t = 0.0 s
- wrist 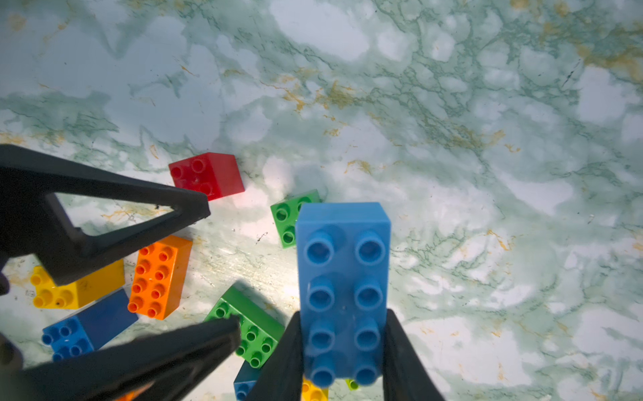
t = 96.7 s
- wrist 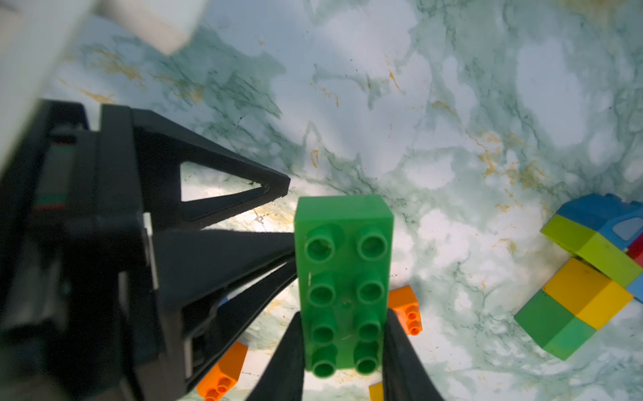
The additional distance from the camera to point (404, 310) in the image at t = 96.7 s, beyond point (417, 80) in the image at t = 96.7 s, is 3.6 centimetres.
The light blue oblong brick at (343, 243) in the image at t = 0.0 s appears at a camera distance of 7.5 centimetres.
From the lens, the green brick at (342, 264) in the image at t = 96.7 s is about 7.3 centimetres away.
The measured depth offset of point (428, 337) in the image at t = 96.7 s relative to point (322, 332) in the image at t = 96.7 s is 14.3 centimetres.
